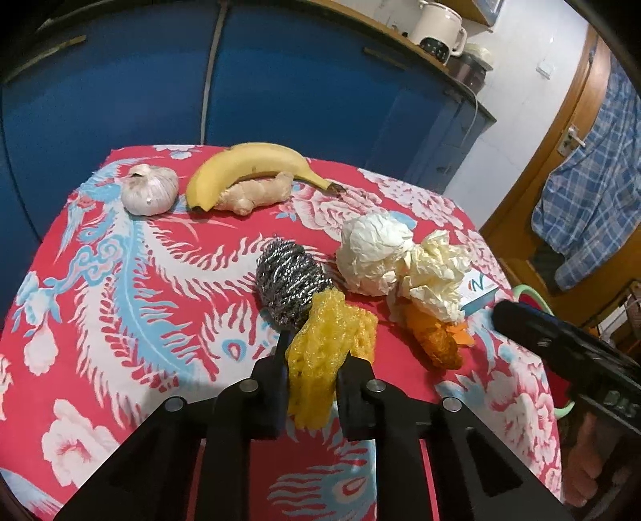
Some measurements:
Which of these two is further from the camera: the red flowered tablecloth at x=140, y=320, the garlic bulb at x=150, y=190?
The garlic bulb.

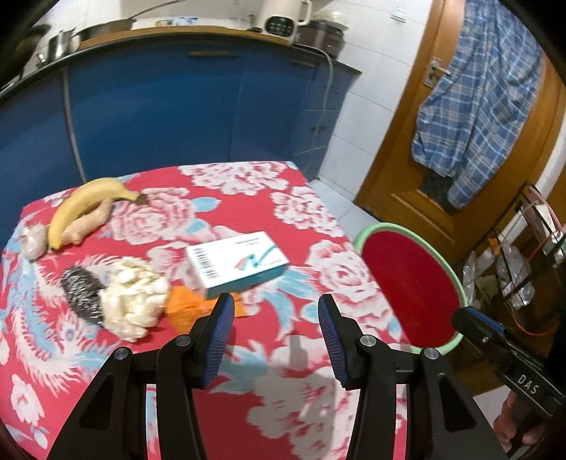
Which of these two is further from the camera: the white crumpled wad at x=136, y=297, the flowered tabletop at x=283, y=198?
The flowered tabletop.

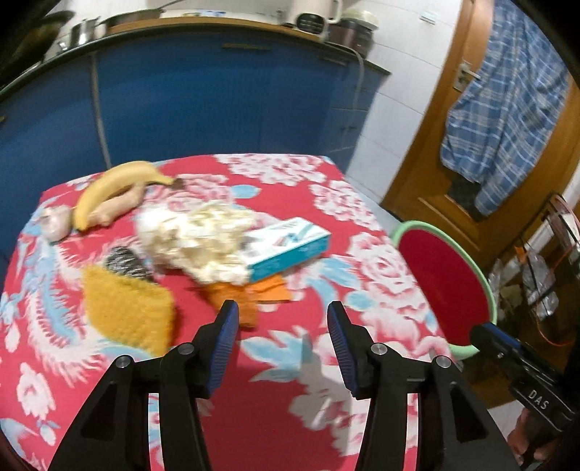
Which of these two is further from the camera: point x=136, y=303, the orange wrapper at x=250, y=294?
The orange wrapper at x=250, y=294.

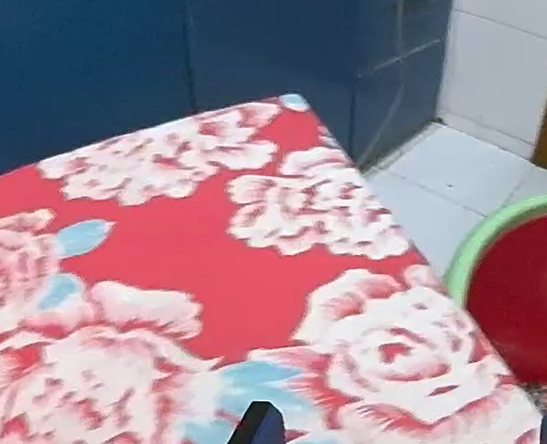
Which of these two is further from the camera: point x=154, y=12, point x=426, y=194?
Point x=426, y=194.

